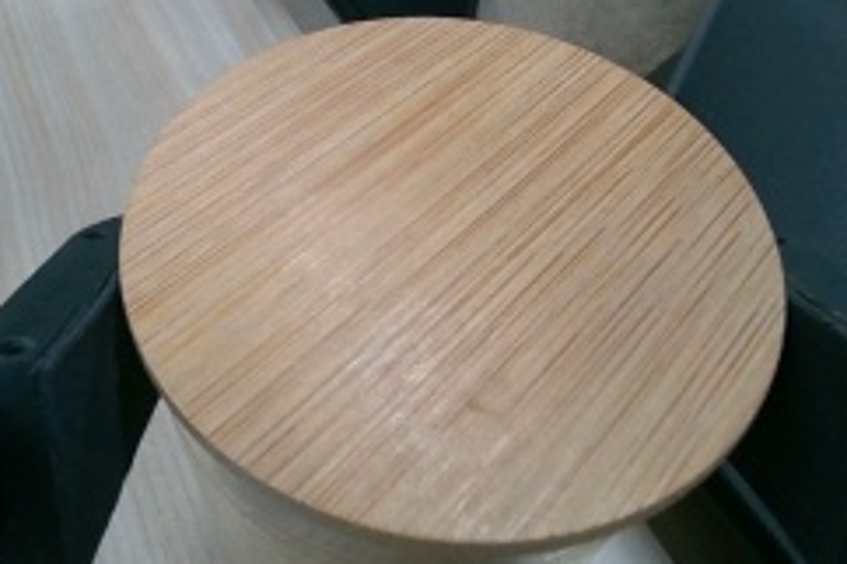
Operator: The round bamboo lid at (453, 274): how wide? Measure in centimetres. Use a full sentence.
Robot: The round bamboo lid at (453, 274) is approximately 6.3 cm in width.
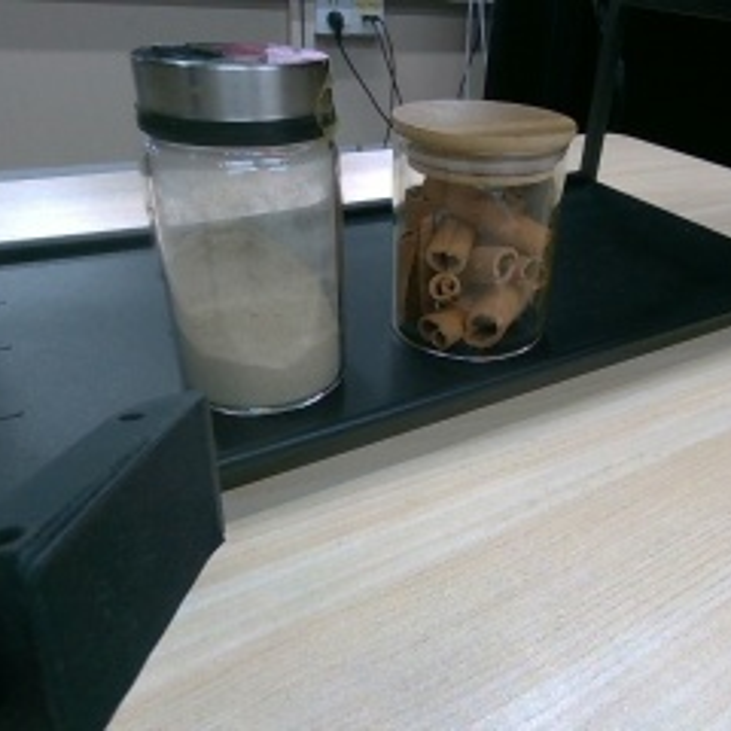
Operator: The cinnamon jar at (476, 229): how wide? Measure in centimetres. Use a full sentence.
Robot: The cinnamon jar at (476, 229) is approximately 7.3 cm in width.
